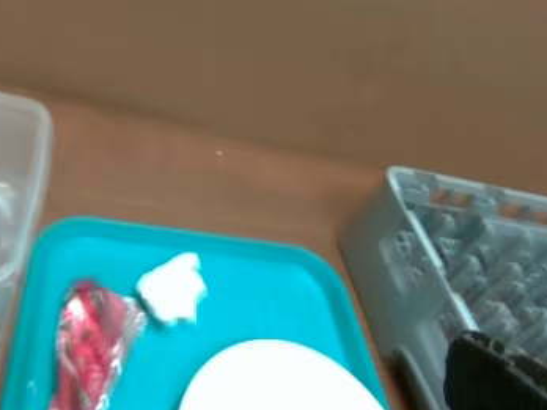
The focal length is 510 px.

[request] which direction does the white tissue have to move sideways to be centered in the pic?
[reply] right
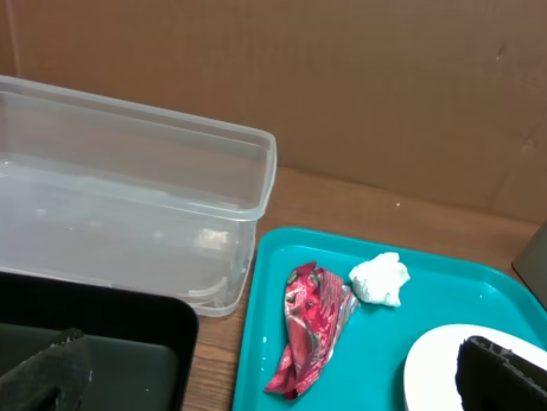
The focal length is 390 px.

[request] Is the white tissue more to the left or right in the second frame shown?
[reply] right
